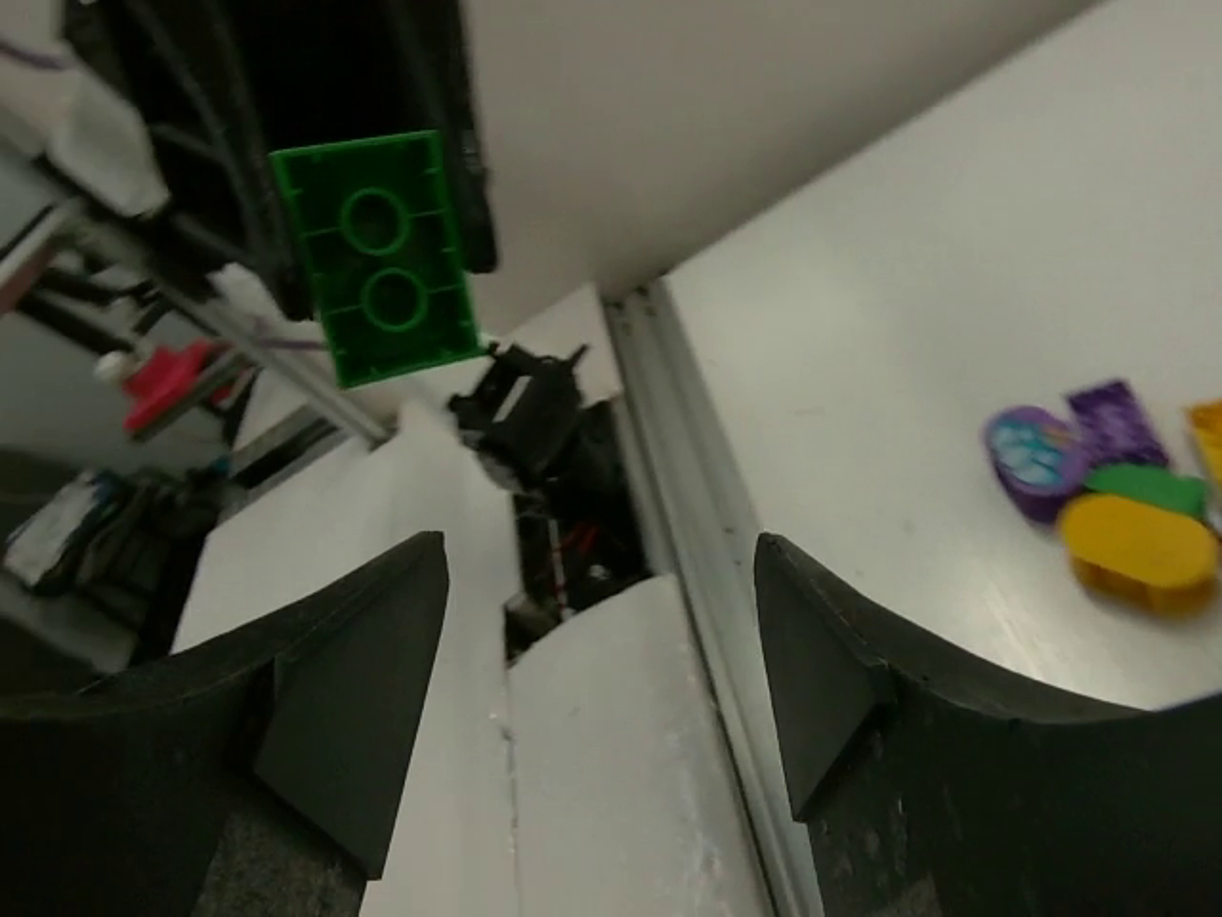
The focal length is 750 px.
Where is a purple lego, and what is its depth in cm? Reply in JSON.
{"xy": [1117, 430], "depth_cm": 39.2}
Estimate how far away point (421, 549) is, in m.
0.13
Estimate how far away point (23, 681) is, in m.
1.70
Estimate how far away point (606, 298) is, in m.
0.81
